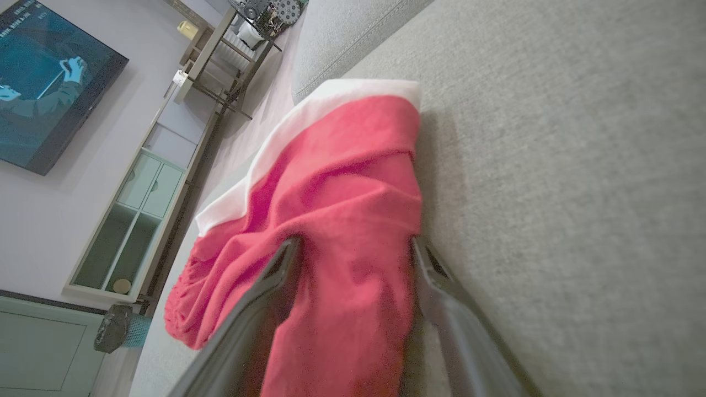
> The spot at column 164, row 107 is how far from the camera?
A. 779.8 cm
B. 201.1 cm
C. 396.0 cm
B
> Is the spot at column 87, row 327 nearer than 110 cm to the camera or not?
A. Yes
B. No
B
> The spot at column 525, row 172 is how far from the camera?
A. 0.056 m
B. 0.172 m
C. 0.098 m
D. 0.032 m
C
